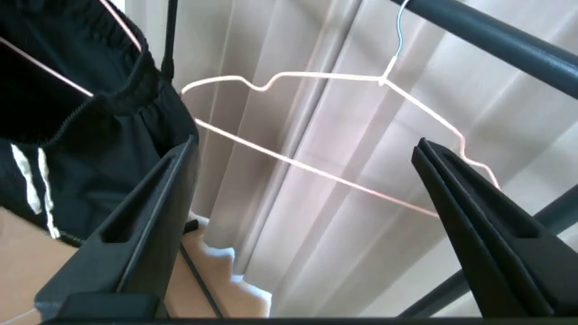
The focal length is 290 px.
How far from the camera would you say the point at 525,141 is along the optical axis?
1.430ft

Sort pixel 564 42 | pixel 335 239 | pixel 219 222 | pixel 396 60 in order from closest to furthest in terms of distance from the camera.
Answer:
pixel 564 42, pixel 396 60, pixel 335 239, pixel 219 222

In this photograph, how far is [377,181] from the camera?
2.204ft

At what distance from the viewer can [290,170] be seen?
2.873 ft

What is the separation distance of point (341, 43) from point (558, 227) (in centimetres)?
50.7

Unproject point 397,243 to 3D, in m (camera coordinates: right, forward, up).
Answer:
(0.259, 0.686, -0.185)

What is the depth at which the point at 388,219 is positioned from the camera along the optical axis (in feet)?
2.35

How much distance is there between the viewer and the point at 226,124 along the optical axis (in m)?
1.08

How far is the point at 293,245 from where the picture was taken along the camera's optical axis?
3.337ft

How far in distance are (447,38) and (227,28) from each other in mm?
658

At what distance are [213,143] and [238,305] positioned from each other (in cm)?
68.3

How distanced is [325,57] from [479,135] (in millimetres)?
356

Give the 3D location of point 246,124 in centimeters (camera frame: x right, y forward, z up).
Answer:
(-13.7, 97.6, 13.4)

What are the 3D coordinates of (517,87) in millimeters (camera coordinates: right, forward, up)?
(344, 432, 116)

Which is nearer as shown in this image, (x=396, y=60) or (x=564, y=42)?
(x=564, y=42)

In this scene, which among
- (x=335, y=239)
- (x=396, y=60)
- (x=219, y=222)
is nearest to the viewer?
(x=396, y=60)

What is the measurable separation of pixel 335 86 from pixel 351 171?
20.7cm

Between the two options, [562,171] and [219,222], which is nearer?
[562,171]

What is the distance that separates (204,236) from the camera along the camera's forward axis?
4.472 ft

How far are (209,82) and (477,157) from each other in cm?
86.4

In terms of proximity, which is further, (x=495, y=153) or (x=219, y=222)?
(x=219, y=222)

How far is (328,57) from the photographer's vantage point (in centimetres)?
66.4

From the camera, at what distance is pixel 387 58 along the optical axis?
1.867 feet
